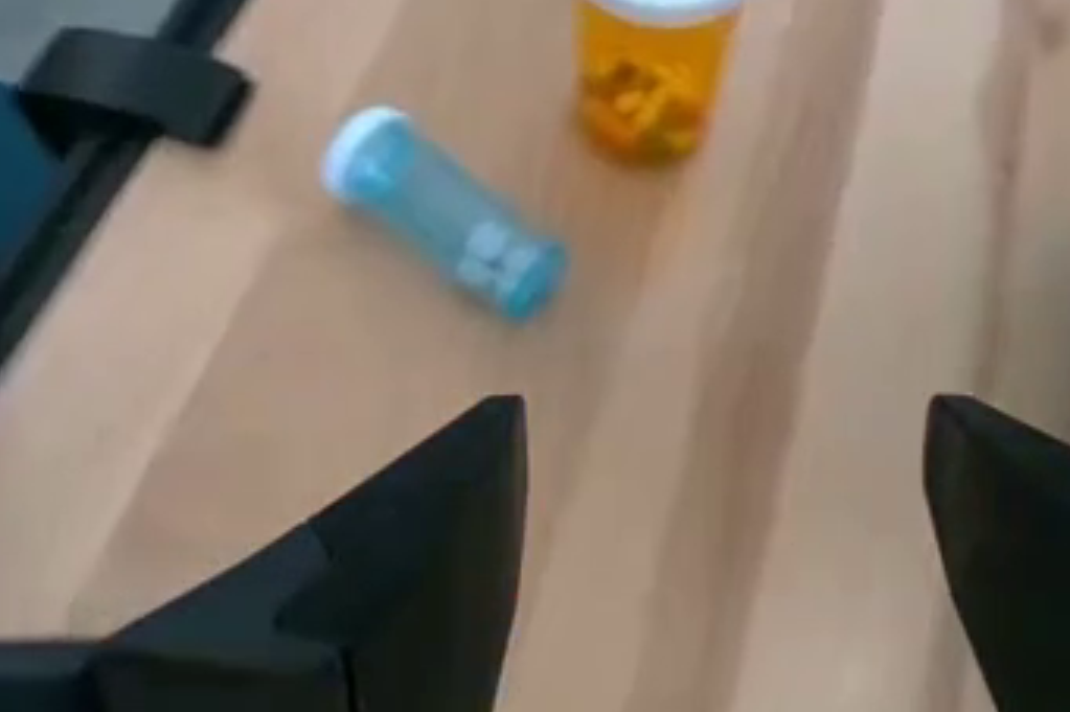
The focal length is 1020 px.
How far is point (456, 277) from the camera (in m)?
0.253
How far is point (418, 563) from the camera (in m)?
0.069
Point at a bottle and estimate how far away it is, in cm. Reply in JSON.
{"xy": [393, 177], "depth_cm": 24.9}
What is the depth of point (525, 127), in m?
0.285
